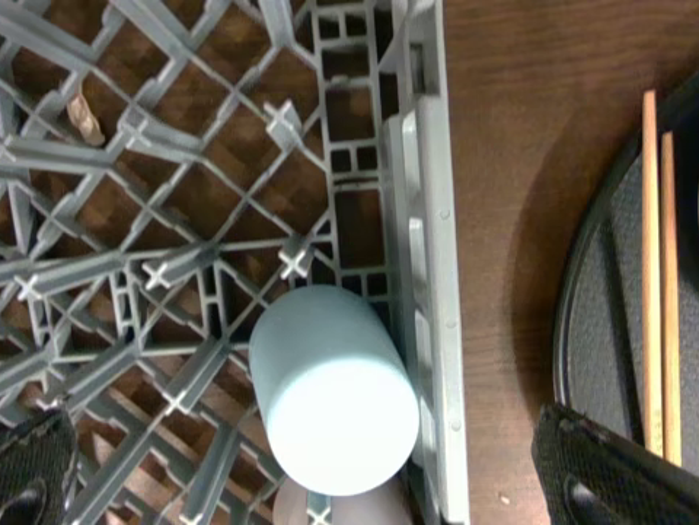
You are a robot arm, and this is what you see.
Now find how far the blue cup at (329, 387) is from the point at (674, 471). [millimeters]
roughly 112 mm
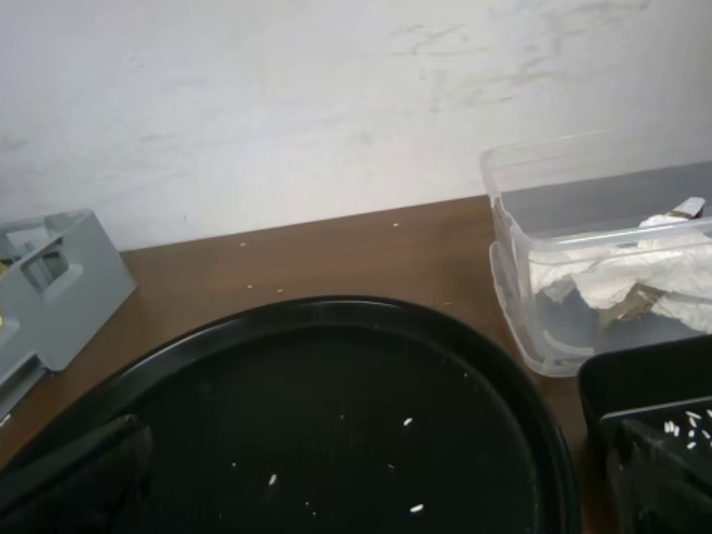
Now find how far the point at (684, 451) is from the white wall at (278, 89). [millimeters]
roughly 563 mm
